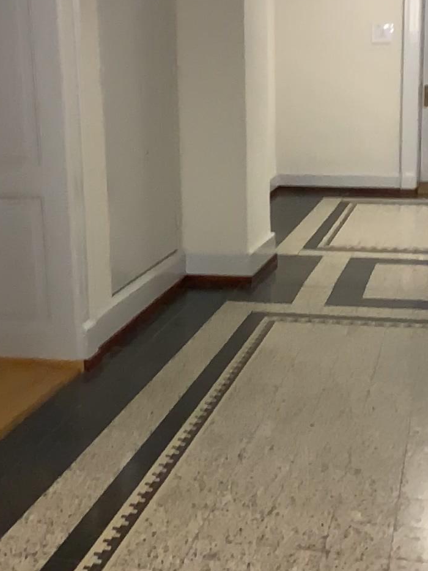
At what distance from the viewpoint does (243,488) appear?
3390mm

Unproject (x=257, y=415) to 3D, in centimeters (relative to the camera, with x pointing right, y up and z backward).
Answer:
(18, -54, -403)

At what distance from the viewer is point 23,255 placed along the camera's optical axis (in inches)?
181

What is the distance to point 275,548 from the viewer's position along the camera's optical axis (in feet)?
9.80

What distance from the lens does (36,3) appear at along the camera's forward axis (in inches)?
169

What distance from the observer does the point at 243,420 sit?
3982mm

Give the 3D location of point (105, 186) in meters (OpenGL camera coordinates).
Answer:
(-0.54, 0.50, -4.90)

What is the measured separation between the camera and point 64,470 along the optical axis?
355 centimetres

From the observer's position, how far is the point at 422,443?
3.73m

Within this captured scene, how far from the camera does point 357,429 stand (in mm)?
3873

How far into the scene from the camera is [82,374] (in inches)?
179
